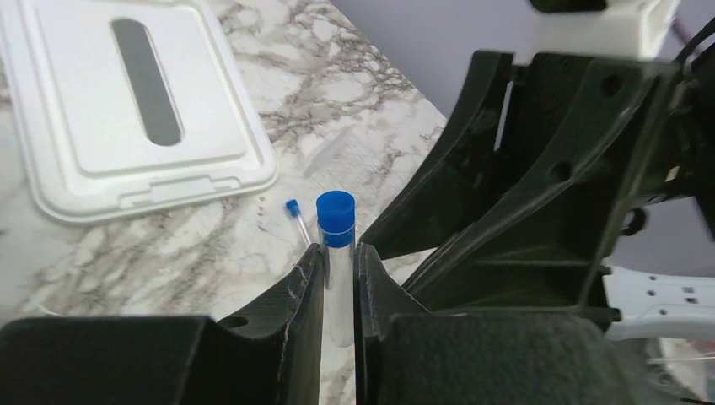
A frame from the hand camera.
relative to the camera, is the thin blue-capped tube farther or closer than the blue cap near <335, 215>?
Farther

With an aperture of 30 millimetres, is the gripper wide enough for the blue cap near <335, 215>? Return a boolean.
True

